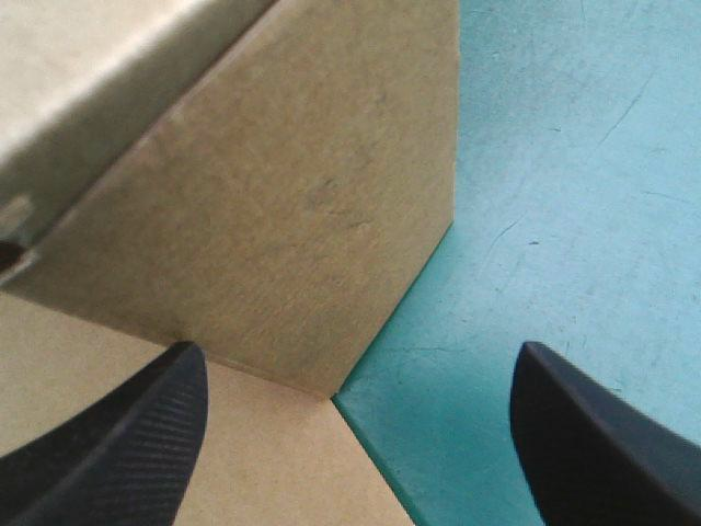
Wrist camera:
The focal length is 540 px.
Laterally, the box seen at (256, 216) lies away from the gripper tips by 0.02 m left.
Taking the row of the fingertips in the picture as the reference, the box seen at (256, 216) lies above it.
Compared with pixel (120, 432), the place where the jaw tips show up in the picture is higher.
